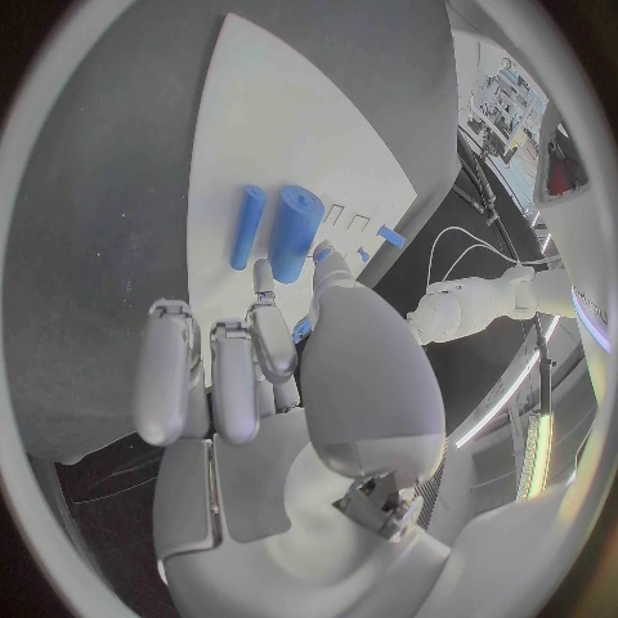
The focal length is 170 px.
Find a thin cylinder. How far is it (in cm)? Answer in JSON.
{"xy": [247, 228], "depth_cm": 10.6}
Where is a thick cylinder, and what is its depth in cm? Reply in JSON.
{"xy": [298, 232], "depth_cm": 11.2}
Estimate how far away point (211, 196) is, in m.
0.086
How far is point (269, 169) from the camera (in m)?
0.096
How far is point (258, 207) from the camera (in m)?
0.098
